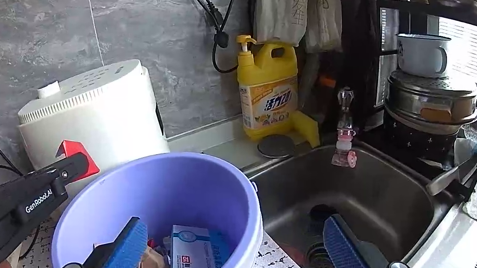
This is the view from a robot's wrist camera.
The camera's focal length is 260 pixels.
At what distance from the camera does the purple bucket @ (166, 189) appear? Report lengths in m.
I'd estimate 0.297 m.
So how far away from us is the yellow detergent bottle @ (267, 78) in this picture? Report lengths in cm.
Looks like 53.1 cm.
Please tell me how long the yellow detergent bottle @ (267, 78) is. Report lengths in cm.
Probably 20.8 cm.
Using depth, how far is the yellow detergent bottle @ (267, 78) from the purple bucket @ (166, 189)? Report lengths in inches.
My estimate is 13.5 in.
